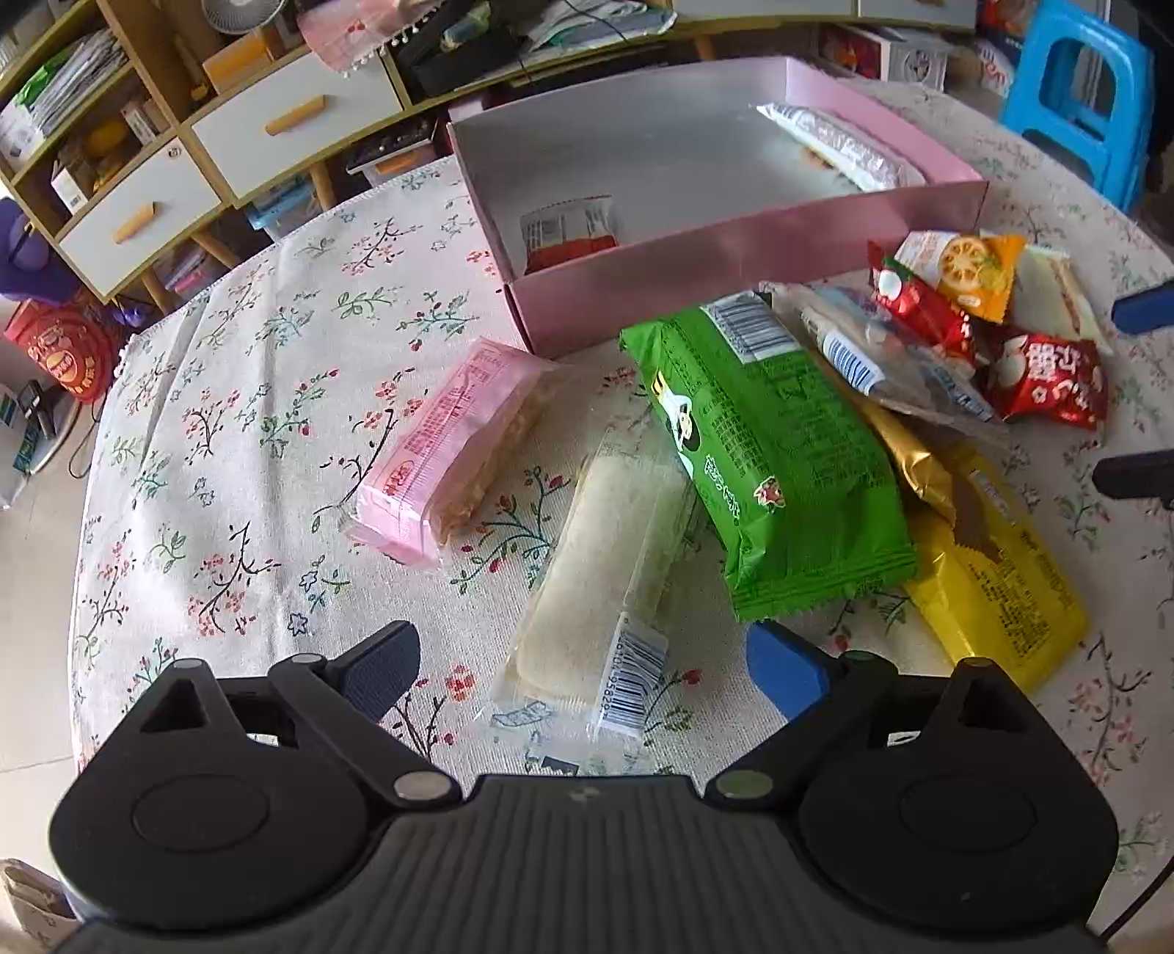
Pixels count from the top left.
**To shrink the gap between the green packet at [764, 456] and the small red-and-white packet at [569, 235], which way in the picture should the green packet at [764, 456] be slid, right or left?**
left

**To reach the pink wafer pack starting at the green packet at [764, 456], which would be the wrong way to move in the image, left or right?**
right

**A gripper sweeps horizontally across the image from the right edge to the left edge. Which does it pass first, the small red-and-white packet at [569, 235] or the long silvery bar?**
the long silvery bar

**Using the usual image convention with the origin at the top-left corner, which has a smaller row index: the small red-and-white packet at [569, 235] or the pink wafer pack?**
the small red-and-white packet

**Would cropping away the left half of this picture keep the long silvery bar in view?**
yes

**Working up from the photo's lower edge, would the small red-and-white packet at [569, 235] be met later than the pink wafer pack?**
yes

